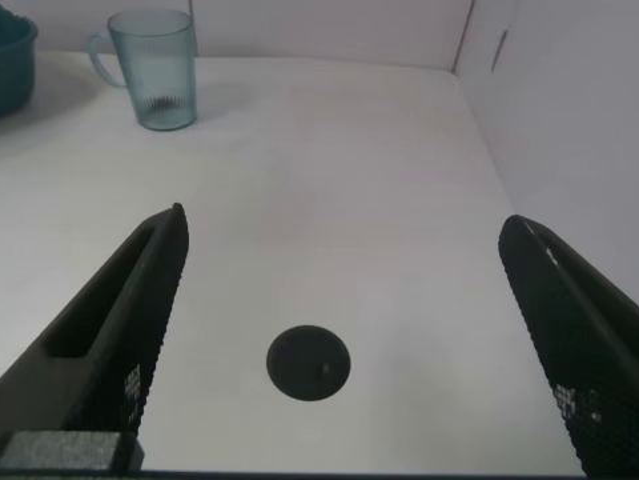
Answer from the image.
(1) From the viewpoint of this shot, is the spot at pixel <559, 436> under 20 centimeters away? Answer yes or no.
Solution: No
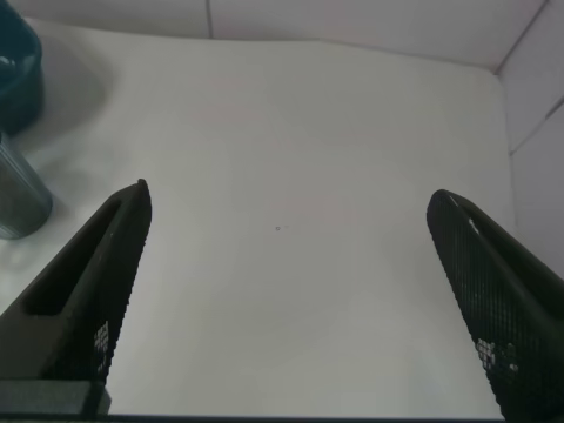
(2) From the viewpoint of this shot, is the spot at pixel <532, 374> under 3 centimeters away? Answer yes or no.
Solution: No
